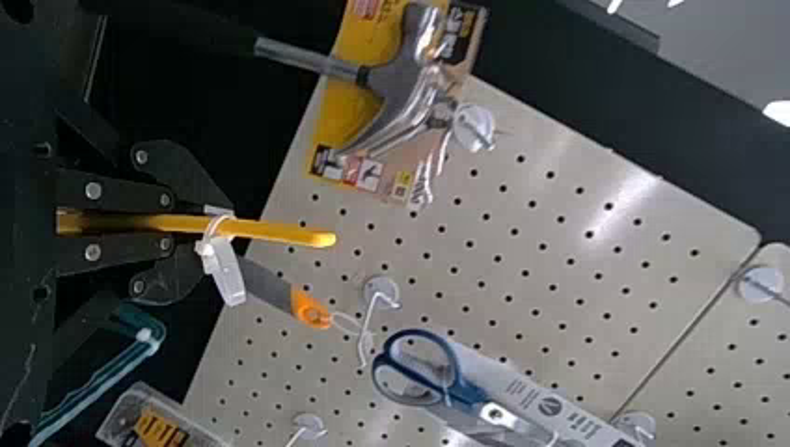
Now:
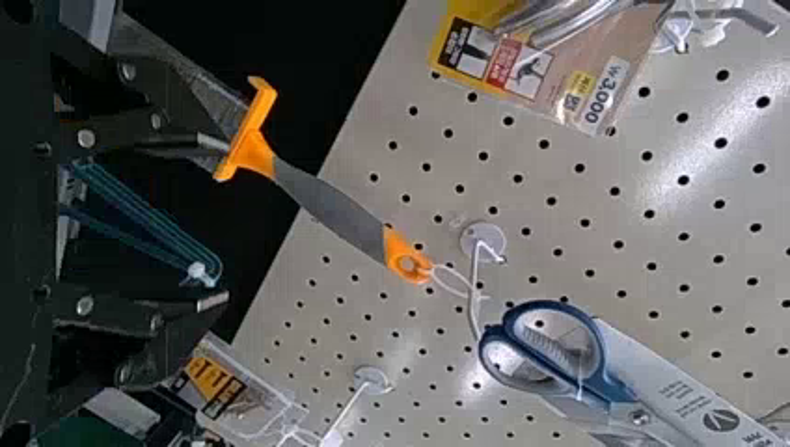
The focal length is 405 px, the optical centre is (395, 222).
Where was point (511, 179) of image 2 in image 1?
[394, 242]
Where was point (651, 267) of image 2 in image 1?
[508, 299]
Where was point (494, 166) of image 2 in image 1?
[380, 233]
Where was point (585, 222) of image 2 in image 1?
[454, 269]
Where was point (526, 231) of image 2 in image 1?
[412, 281]
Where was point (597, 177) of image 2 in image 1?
[454, 235]
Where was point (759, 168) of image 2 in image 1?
[561, 219]
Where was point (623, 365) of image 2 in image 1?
[473, 373]
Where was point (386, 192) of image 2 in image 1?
[302, 260]
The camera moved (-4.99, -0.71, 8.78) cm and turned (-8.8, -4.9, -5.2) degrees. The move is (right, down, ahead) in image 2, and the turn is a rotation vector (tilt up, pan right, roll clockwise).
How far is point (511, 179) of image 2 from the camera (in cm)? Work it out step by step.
Same point in image 1: (394, 242)
Lens distortion: small
With the camera's turn undone = (394, 242) rotated by (8.8, 4.9, 5.2) degrees = (430, 181)
Parallax in x = 430 − 511 = -81 px
Pixels from centre = 430 − 395 = 35 px
Depth = (focal length × move right − pixels from centre × move ahead) ÷ parallax = (405 × (-4.99) − 35 × 8.78) ÷ (-81) = (-2020.95 − 307.3) ÷ (-81) = -2328.25 ÷ (-81) = 28.7 cm
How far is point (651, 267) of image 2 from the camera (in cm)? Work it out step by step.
Same point in image 1: (508, 299)
Lens distortion: small
With the camera's turn undone = (508, 299) rotated by (8.8, 4.9, 5.2) degrees = (539, 249)
Parallax in x = 539 − 651 = -112 px
Pixels from centre = 539 − 395 = 144 px
Depth = (focal length × move right − pixels from centre × move ahead) ÷ parallax = (405 × (-4.99) − 144 × 8.78) ÷ (-112) = (-2020.95 − 1264.32) ÷ (-112) = -3285.27 ÷ (-112) = 29.3 cm
